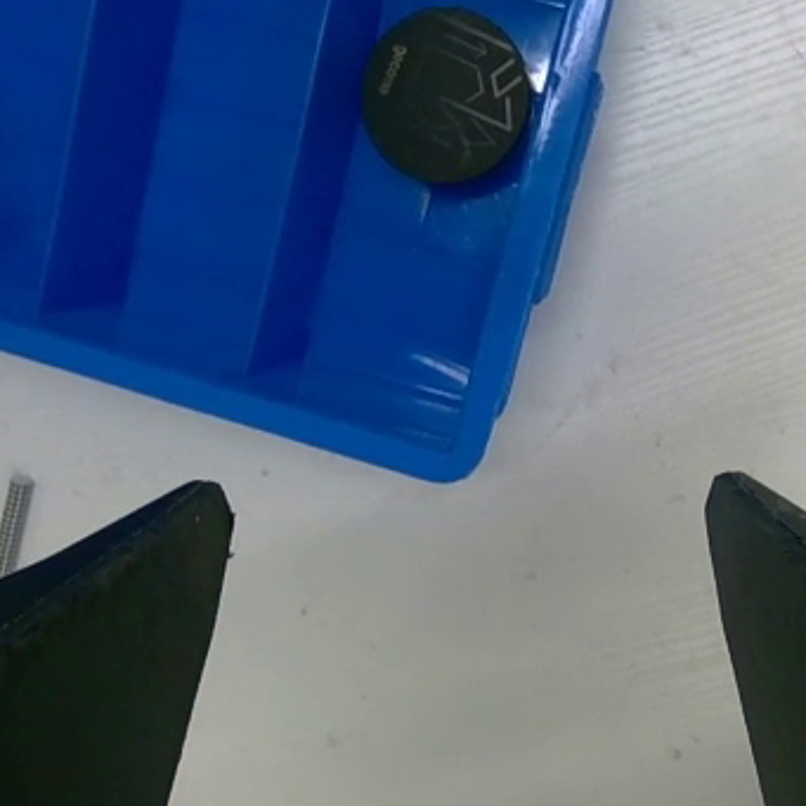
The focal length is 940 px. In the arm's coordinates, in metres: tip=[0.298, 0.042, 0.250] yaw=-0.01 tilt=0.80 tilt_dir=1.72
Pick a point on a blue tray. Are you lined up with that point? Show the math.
Blue tray: at (124, 183)
Where the gripper would land, going straight down: (580, 372)
Gap right in the picture: about -0.178 m
Gap up in the picture: about 0.077 m
Picture right, in the arm's axes = (cos(yaw), sin(yaw)) = (cos(-0.01), sin(-0.01)) = (1.000, -0.010)
Picture up, in the arm's axes = (-sin(yaw), cos(yaw)) = (0.010, 1.000)
Move = gap right * picture right + gap up * picture up = -0.178 * (1.000, -0.010) + 0.077 * (0.010, 1.000) = (-0.177, 0.079) m
Target = tip + move = (0.298, 0.042) + (-0.177, 0.079) = (0.121, 0.121) m
Length of the move = sqrt((-0.177)^2 + 0.079^2) = 0.194 m
Lined up (within 0.02 m)? 0.194 >= 0.02, so no
